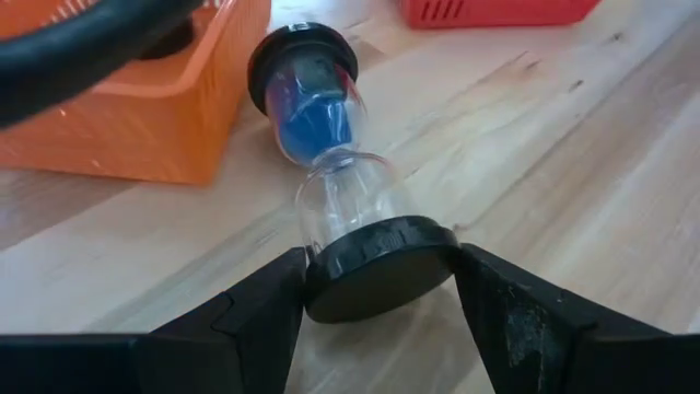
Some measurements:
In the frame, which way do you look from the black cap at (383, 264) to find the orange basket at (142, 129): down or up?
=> up
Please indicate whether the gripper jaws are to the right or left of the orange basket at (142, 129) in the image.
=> right
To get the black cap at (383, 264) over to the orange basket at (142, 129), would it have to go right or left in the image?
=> left
